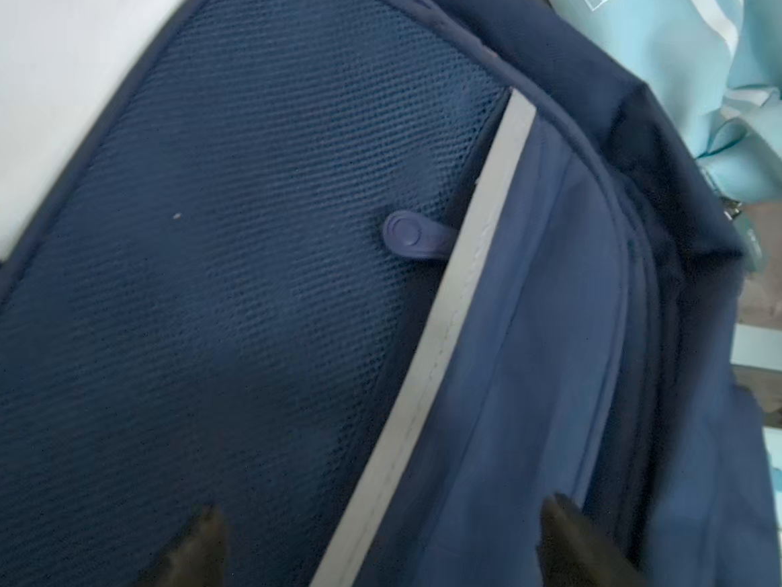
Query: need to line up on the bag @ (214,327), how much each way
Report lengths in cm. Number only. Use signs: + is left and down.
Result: [4.3, -1.9]
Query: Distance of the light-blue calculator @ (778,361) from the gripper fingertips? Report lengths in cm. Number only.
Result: 19.8
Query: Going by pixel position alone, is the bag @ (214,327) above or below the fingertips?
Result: above
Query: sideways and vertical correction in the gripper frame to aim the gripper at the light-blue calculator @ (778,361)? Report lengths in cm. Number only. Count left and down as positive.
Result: [-17.2, 3.5]
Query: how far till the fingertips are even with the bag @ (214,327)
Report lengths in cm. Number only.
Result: 3.9
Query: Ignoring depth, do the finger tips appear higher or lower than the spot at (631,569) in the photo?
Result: higher
